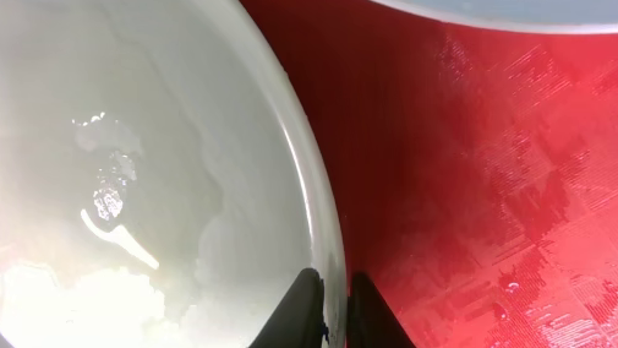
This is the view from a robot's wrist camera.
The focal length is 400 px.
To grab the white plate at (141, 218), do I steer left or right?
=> Left, as far as I can tell.
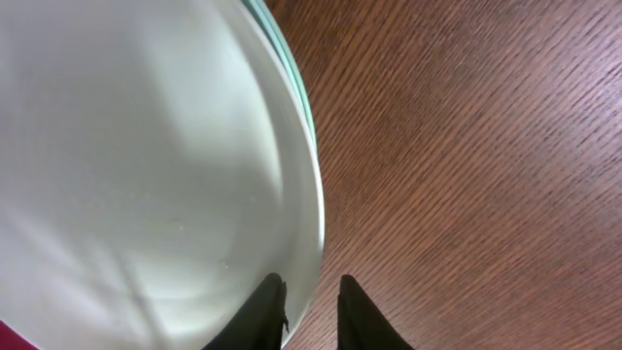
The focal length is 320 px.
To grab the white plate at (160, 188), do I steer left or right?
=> Left, as far as I can tell.
